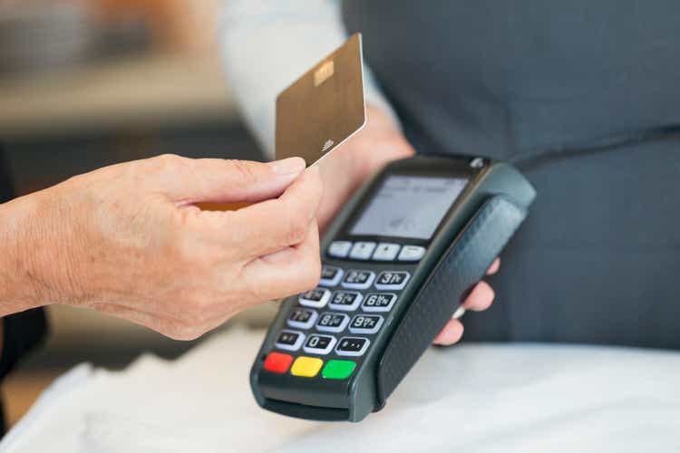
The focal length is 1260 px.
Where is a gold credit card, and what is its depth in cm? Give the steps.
Pixel: (323, 105)
Edge pixels: (289, 157), (360, 33)
Size in pixels = sqrt((360 - 289)^2 + (157 - 33)^2) = 143 px
Physical size ≈ 7.2 cm
Distance from the camera = focal length * physical size / size in pixels = 1260 * 7.2 / 143 = 63.4 cm
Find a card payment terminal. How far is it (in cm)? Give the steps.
Pixel: (386, 284)
Edge pixels: (277, 409), (495, 162)
Size in pixels = sqrt((495 - 277)^2 + (409 - 162)^2) = 329 px
Physical size ≈ 17.2 cm
Distance from the camera = focal length * physical size / size in pixels = 1260 * 17.2 / 329 = 65.9 cm
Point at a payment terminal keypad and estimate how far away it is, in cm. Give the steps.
Pixel: (343, 310)
Edge pixels: (290, 373), (397, 245)
Size in pixels = sqrt((397 - 290)^2 + (373 - 245)^2) = 167 px
Physical size ≈ 8.7 cm
Distance from the camera = focal length * physical size / size in pixels = 1260 * 8.7 / 167 = 65.6 cm
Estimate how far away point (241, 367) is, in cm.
71.5
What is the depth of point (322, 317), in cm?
65.8
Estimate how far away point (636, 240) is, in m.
0.716
